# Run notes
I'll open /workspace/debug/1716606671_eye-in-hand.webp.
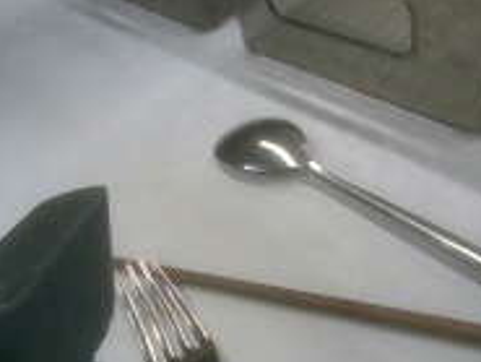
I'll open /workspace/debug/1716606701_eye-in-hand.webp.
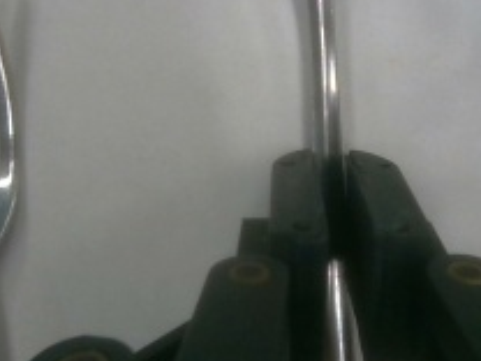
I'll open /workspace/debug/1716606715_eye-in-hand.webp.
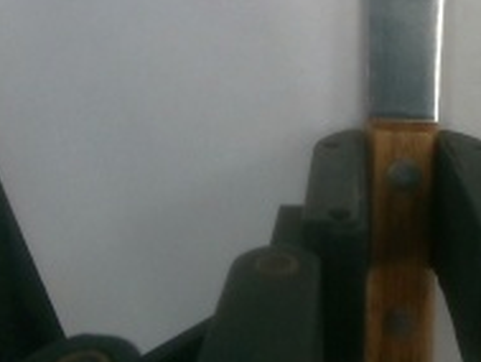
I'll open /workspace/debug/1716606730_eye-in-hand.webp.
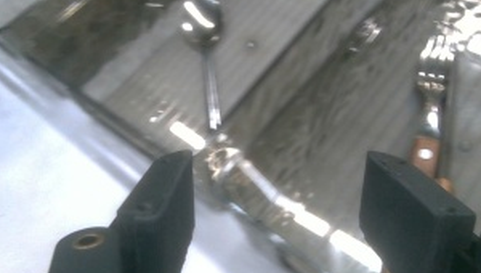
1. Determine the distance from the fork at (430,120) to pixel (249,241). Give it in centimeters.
14.3 cm
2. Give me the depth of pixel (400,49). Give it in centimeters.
26.4 cm
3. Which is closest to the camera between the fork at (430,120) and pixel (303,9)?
the fork at (430,120)
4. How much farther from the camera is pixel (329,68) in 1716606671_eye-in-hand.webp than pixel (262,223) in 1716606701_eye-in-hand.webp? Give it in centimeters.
19.9 cm
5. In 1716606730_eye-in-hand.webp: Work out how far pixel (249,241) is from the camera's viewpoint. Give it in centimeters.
21.2 cm
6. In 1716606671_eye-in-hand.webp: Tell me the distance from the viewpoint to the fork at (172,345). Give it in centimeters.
20.3 cm
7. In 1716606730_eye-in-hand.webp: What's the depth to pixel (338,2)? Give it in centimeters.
20.3 cm
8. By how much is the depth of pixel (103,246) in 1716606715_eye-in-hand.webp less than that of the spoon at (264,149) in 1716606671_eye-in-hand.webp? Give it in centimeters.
14.6 cm
